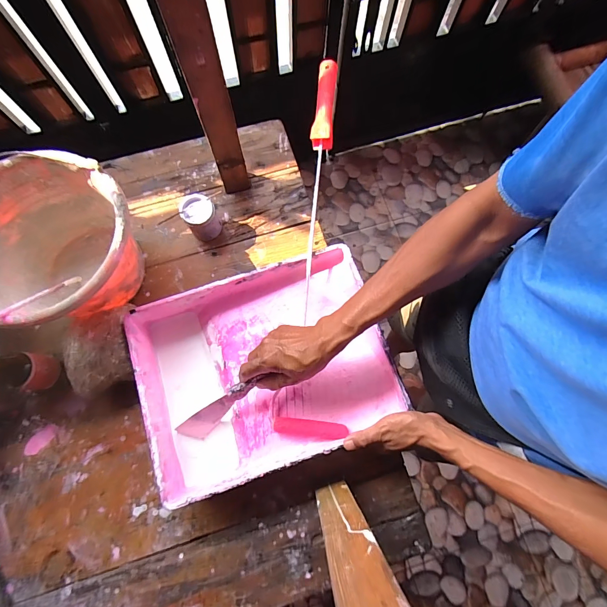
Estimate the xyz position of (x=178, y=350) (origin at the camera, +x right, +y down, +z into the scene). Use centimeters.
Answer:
(-20.4, 7.7, 55.2)

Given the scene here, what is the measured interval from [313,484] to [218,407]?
0.19 meters

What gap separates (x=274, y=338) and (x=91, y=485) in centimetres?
38.1

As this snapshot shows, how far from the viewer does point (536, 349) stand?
0.924 feet

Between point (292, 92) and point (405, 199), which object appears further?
point (405, 199)

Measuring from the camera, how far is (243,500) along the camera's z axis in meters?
0.51

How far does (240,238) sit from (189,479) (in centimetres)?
40.2

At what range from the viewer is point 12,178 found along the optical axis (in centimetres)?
48.3

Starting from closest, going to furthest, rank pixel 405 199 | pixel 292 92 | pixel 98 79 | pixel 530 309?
1. pixel 530 309
2. pixel 98 79
3. pixel 292 92
4. pixel 405 199

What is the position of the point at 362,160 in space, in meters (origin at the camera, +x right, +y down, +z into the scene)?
(0.268, -0.647, 1.524)

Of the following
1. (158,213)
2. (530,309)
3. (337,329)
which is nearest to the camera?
(530,309)

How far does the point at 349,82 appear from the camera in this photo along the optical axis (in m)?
1.18

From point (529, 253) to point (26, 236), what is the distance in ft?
2.32

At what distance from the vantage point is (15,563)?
0.49 metres

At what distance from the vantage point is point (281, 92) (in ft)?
3.70

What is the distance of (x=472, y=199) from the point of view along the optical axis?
337mm

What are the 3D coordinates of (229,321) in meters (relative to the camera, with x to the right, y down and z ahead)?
(-0.119, 0.028, 0.539)

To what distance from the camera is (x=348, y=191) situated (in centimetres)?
148.6

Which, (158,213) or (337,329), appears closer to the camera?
(337,329)

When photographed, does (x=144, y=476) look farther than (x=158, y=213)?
No

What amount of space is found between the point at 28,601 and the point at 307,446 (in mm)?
458

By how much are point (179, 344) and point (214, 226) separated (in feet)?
0.73

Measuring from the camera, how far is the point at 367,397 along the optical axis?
48.9cm
